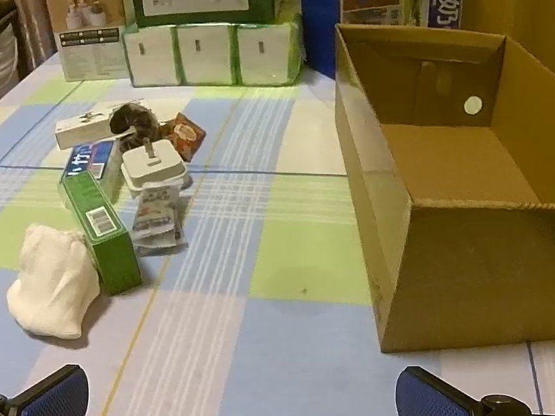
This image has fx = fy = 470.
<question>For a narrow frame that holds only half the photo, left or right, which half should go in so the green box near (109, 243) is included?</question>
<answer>left</answer>
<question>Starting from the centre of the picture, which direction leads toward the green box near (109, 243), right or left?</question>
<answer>left</answer>
